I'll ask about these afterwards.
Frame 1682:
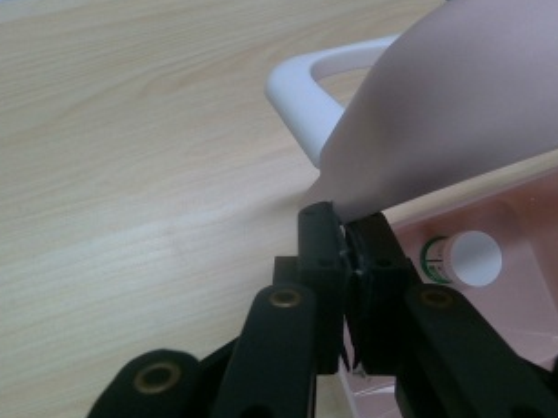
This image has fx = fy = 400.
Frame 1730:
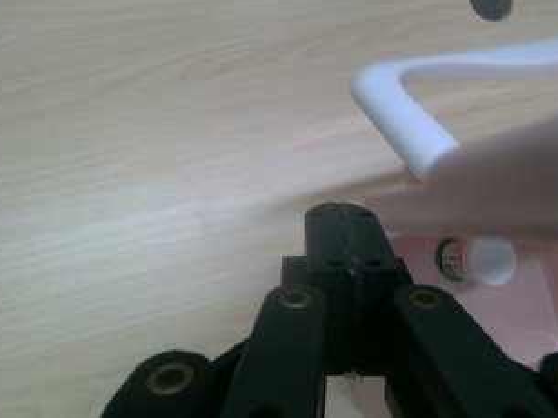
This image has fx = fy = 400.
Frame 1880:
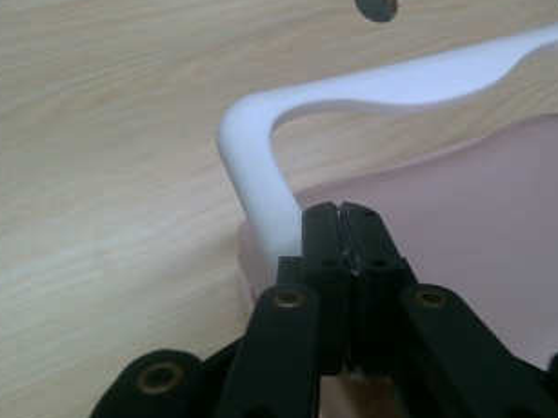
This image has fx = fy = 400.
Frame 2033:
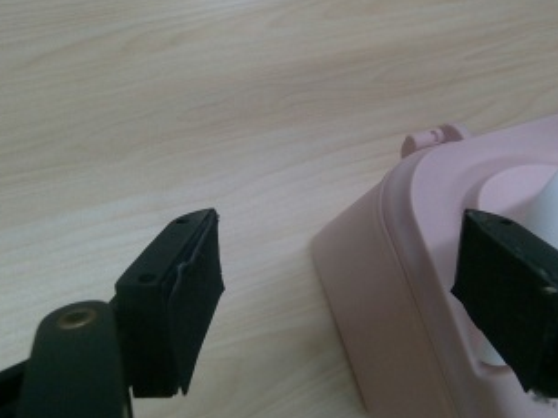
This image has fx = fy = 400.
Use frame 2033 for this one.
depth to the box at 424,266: 150 millimetres
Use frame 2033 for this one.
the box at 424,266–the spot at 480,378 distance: 46 millimetres
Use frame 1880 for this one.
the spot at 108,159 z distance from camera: 331 millimetres
